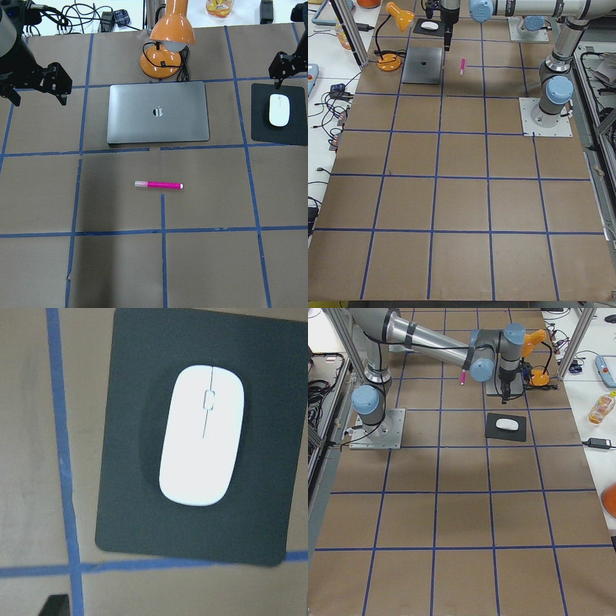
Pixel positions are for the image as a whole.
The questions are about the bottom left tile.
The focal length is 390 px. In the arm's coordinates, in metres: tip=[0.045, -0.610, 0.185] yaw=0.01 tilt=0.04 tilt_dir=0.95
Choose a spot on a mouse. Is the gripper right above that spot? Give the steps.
Mouse: at (204, 447)
Going straight down, the gripper lands at: (167, 511)
Gap right in the image ~ 0.029 m
Gap up in the image ~ 0.056 m
Image right, in the arm's axes = (cos(yaw), sin(yaw)) = (cos(0.01), sin(0.01)) = (1.000, 0.010)
Image up, in the arm's axes = (-sin(yaw), cos(yaw)) = (-0.010, 1.000)
Move = gap right * image right + gap up * image up = 0.029 * (1.000, 0.010) + 0.056 * (-0.010, 1.000) = (0.028, 0.056) m
New position = tip + move = (0.045, -0.610) + (0.028, 0.056) = (0.073, -0.554) m
Length of the move = sqrt(0.028**2 + 0.056**2) = 0.063 m
Lined up (within 0.02 m)? 0.063 >= 0.02, so no
